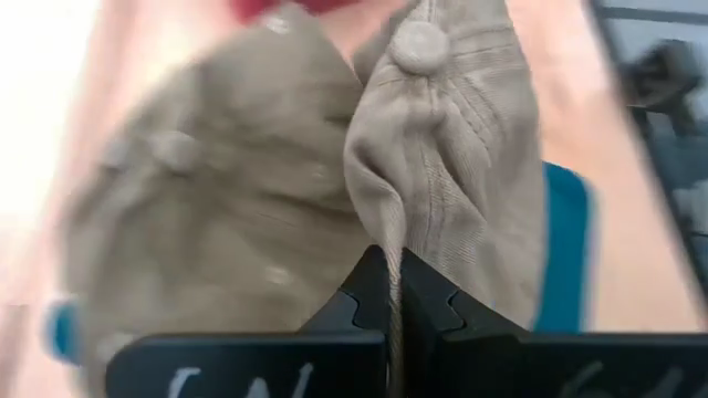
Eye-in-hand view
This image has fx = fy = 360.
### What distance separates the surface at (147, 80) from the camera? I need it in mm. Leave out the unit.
289

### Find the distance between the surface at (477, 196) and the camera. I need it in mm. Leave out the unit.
107

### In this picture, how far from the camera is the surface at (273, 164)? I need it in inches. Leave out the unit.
6.4

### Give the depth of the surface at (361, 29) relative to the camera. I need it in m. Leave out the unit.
0.336

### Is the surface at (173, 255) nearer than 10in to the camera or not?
yes

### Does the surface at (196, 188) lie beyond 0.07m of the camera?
yes

